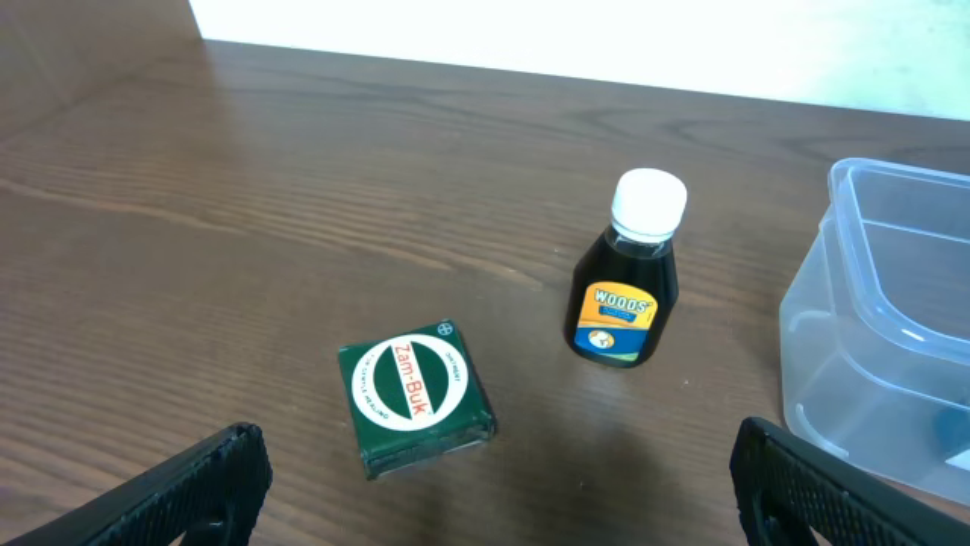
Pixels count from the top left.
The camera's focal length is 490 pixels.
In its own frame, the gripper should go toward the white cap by 7 centimeters right and 1 centimeter up.
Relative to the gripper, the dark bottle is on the right.
